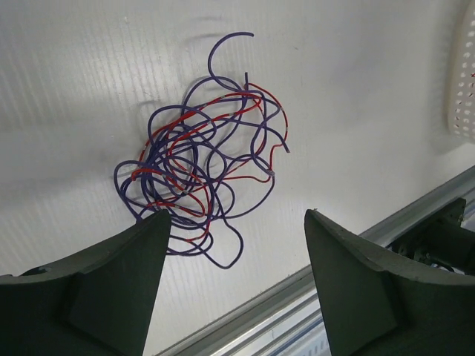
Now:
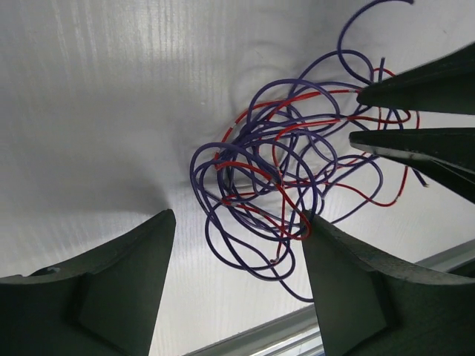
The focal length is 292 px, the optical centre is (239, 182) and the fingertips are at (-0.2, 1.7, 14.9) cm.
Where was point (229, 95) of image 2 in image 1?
[133, 126]
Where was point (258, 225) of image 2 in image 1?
[184, 222]
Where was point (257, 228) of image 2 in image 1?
[183, 223]
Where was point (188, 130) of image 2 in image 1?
[106, 158]
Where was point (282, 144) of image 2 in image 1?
[180, 157]
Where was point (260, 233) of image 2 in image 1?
[184, 226]
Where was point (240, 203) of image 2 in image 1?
[165, 206]
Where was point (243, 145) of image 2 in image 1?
[155, 162]
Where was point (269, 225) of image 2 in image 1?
[191, 219]
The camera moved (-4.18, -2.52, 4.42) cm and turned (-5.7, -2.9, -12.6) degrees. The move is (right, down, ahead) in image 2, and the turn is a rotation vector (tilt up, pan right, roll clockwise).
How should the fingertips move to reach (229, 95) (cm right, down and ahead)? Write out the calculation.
Match in image 1: (133, 126)
Lens distortion: small
With the camera's turn undone = (133, 126) rotated by (5.7, 2.9, 12.6) degrees = (165, 76)
Parallax in x = 165 − 229 = -64 px
Pixels from centre = 165 − 239 = -74 px
Depth = (focal length × move right − pixels from centre × move ahead) / parallax = (292 × (-4.18) − (-74) × 4.42) / (-64) = (-1220.56 − (-327.08)) / (-64) = -893.48 / (-64) = 14.0 cm
Right of the camera = (x − centre x) × depth / focal length = (229 − 239) × 14.0 / 292 = -0.5 cm
Down from the camera = (y − centre y) × depth / focal length = (95 − 182) × 14.0 / 292 = -4.2 cm
Offset = (right, down, depth) − fingertips = (-0.5, -4.2, 14.0) − (-0.2, 1.7, 14.9) = (-0.3, -5.9, -0.9) cm
Would closing now pinch that exact spot? no
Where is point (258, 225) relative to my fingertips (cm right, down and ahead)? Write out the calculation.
Match in image 1: (184, 222)
Lens distortion: small
With the camera's turn undone = (184, 222) rotated by (5.7, 2.9, 12.6) degrees = (195, 182)
Parallax in x = 195 − 258 = -63 px
Pixels from centre = 195 − 239 = -44 px
Depth = (focal length × move right − pixels from centre × move ahead) / parallax = (292 × (-4.18) − (-44) × 4.42) / (-63) = (-1220.56 − (-194.48)) / (-63) = -1026.08 / (-63) = 16.3 cm
Right of the camera = (x − centre x) × depth / focal length = (258 − 239) × 16.3 / 292 = 1.1 cm
Down from the camera = (y − centre y) × depth / focal length = (225 − 182) × 16.3 / 292 = 2.4 cm
Offset = (right, down, depth) − fingertips = (1.1, 2.4, 16.3) − (-0.2, 1.7, 14.9) = (1.3, 0.7, 1.4) cm
Would closing now pinch that exact spot? maybe
